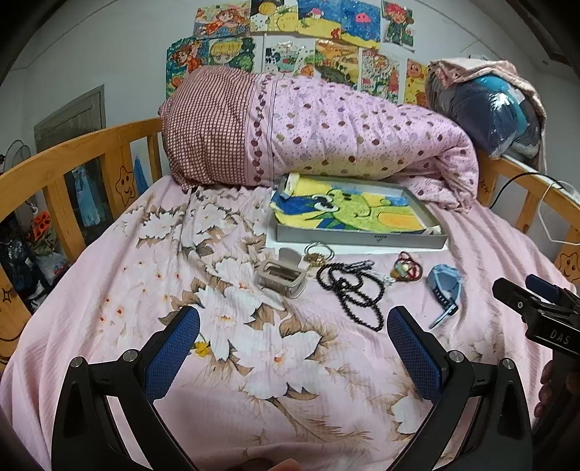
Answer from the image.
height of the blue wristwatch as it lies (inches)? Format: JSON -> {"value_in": 1.4}
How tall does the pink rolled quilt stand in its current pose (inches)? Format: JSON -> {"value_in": 12.5}
